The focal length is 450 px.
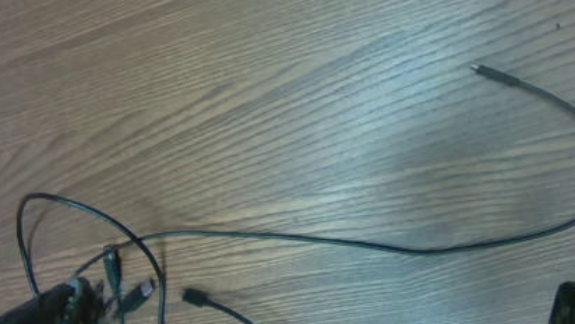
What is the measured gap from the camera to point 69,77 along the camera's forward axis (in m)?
0.484

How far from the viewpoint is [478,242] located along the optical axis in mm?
381

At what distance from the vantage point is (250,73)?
42.9 centimetres

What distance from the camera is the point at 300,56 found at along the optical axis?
415 millimetres

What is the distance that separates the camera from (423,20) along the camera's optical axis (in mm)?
382

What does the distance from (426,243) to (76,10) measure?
1.368 feet

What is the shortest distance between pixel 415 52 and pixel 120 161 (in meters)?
0.307

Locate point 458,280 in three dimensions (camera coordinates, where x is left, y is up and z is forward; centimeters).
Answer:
(-15.0, -10.3, 38.8)

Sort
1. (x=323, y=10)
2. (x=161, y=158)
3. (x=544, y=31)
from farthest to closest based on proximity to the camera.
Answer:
(x=161, y=158) > (x=323, y=10) > (x=544, y=31)

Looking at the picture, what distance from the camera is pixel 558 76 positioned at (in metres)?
0.354

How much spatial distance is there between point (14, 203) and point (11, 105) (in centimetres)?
10.4

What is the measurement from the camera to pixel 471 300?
0.387 m

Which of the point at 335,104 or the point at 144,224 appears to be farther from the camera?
the point at 144,224

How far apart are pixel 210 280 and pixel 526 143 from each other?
12.52 inches

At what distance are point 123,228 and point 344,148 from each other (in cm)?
23.4

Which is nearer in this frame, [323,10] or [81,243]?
[323,10]

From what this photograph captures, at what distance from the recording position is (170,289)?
467 mm

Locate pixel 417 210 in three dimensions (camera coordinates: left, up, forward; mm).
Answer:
(-116, -43, 394)

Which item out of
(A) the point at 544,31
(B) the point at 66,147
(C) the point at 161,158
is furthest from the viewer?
(B) the point at 66,147

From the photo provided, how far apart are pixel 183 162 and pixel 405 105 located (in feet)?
0.721

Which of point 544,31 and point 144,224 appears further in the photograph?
point 144,224

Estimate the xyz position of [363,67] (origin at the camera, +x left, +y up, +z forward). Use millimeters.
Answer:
(-69, 85, 399)

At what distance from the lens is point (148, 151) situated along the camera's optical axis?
0.464m
